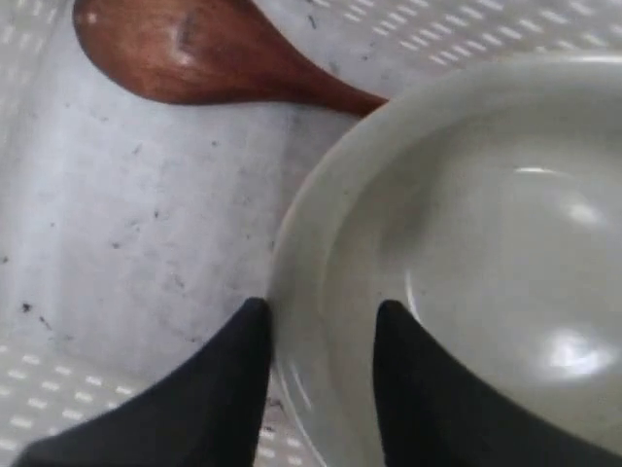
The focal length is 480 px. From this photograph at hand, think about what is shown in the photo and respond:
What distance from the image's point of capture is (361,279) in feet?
0.483

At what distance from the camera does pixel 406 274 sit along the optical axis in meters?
0.155

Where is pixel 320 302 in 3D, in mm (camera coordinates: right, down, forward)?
(3, 25, 136)

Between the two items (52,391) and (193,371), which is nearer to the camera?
(193,371)

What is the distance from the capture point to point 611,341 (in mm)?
155

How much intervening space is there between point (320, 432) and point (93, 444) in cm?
8.1

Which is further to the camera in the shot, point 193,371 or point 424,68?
point 424,68

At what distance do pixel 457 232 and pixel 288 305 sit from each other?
6.1 centimetres

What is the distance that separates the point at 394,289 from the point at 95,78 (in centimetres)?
11.0

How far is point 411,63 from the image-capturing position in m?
0.150

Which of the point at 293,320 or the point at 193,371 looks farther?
the point at 293,320

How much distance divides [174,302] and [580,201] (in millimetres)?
132

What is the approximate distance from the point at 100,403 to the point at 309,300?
73 millimetres

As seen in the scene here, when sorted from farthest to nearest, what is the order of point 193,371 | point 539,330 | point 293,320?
point 539,330
point 293,320
point 193,371

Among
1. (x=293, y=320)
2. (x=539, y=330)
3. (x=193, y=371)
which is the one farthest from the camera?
(x=539, y=330)

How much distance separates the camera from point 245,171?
0.492 ft

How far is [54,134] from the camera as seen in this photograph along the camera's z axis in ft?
0.464

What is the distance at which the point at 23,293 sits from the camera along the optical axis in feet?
0.488

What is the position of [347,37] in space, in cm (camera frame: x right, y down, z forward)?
(1.1, -5.4, 14.6)

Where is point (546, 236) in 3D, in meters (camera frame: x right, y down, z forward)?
(0.075, 0.007, 0.153)

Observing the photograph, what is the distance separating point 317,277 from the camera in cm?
13.3

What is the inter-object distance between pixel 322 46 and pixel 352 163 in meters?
0.045

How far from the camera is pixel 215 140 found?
0.147 meters
